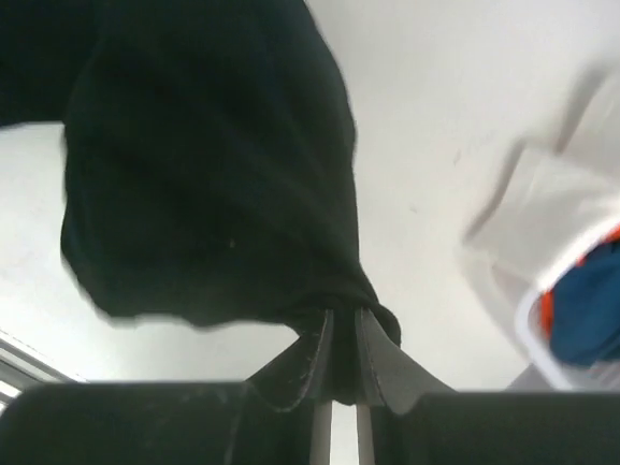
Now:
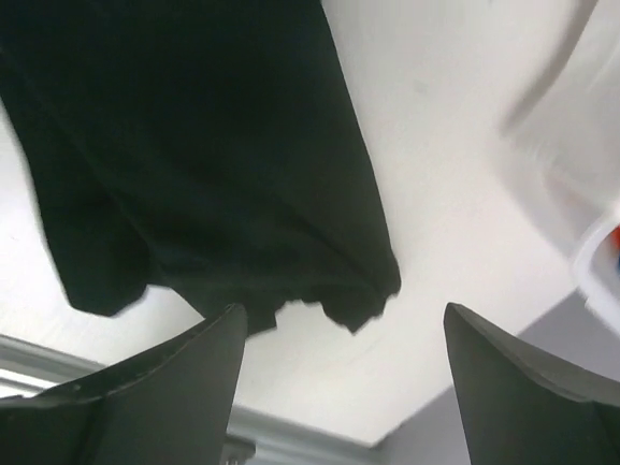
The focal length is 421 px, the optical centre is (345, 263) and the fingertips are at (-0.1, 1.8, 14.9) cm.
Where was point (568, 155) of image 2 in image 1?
[506, 251]
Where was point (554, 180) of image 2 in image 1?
[498, 269]
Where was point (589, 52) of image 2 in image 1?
[513, 196]
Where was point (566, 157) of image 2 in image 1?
[504, 252]
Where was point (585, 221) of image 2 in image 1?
[520, 293]
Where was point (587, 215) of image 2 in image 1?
[520, 289]
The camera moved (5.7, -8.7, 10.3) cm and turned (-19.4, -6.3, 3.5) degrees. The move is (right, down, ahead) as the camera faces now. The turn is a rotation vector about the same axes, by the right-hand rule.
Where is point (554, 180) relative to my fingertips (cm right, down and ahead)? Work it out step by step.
Same point in image 1: (498, 269)
Lens distortion: small
Without the rotation = (498, 269) rotated by (19.4, 6.3, -3.5) degrees = (560, 106)
Shift in y = 106 - 180 = -74 px
Pixels from centre = 106 - 263 = -157 px
Depth = (focal length * move down - pixels from centre * move ahead) / shift = (421 * (-8.7) - (-157) * 10.3) / (-74) = (-3662.7 - (-1617.1)) / (-74) = -2045.6 / (-74) = 27.6 cm
Right of the camera ~ 13.9 cm
Down from the camera ~ -5.5 cm
Offset = (right, down, depth) - fingertips = (13.9, -5.5, 27.6) - (-0.1, 1.8, 14.9) = (14.0, -7.3, 12.7) cm
Between the fingers? no
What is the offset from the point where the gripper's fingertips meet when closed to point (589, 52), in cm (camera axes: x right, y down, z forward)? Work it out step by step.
Same point in image 1: (513, 196)
Lens distortion: small
Without the rotation = (513, 196) rotated by (19.4, 6.3, -3.5) degrees = (587, 11)
Shift in y = 11 - 52 = -41 px
Pixels from centre = 11 - 263 = -252 px
Depth = (focal length * move down - pixels from centre * move ahead) / shift = (421 * (-8.7) - (-252) * 10.3) / (-41) = (-3662.7 - (-2595.6)) / (-41) = -1067.1 / (-41) = 26.0 cm
Right of the camera ~ 15.3 cm
Down from the camera ~ -13.3 cm
Offset = (right, down, depth) - fingertips = (15.3, -13.3, 26.0) - (-0.1, 1.8, 14.9) = (15.4, -15.1, 11.1) cm
Between the fingers? no
